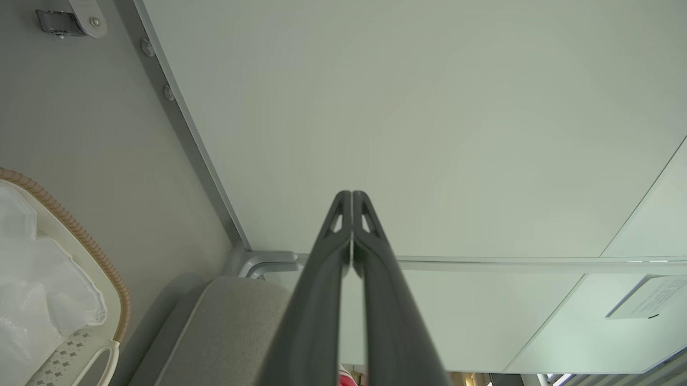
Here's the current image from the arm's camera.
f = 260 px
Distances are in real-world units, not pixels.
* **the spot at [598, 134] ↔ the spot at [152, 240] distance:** 1.02 meters
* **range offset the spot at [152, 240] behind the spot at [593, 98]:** 0.09 meters
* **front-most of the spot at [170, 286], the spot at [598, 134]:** the spot at [598, 134]
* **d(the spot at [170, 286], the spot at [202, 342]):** 0.21 meters
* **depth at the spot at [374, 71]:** 0.52 meters
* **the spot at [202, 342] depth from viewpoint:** 0.51 meters
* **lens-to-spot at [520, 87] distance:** 0.50 meters
